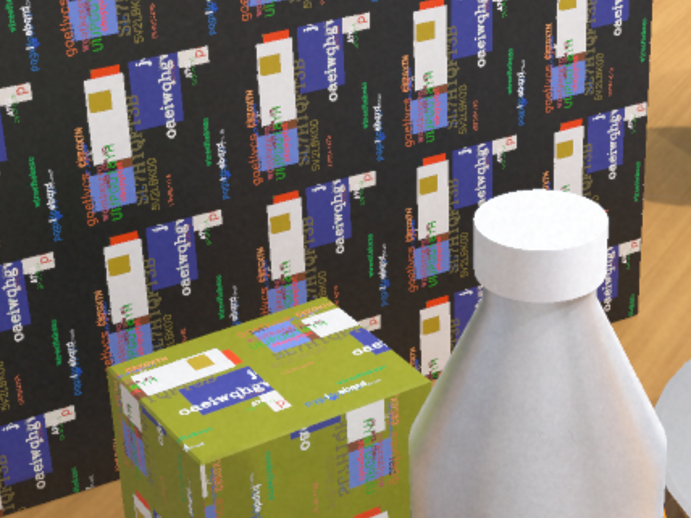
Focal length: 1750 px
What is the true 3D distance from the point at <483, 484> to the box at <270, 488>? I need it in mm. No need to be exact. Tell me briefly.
Roughly 126 mm in a straight line.
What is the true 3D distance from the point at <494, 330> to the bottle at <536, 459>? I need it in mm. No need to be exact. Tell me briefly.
Roughly 30 mm in a straight line.
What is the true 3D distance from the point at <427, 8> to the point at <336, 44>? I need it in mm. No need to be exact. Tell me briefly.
Roughly 37 mm in a straight line.
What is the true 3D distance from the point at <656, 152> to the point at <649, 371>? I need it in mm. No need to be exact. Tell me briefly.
Roughly 212 mm in a straight line.
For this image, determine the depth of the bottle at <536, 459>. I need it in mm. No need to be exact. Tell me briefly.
Approximately 390 mm.
